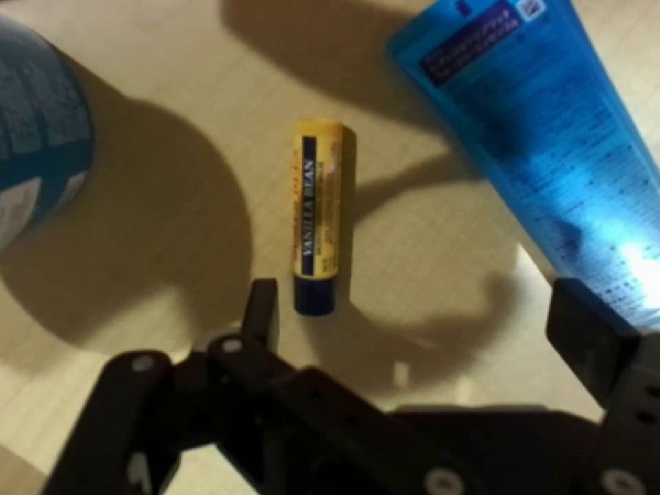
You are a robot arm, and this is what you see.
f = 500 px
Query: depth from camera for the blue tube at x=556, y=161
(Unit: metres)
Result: The camera is 0.156 metres from the blue tube at x=556, y=161.
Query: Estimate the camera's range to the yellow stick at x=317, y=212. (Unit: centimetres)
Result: Its depth is about 16.5 centimetres.
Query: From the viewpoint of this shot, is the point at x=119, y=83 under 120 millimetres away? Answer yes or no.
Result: No
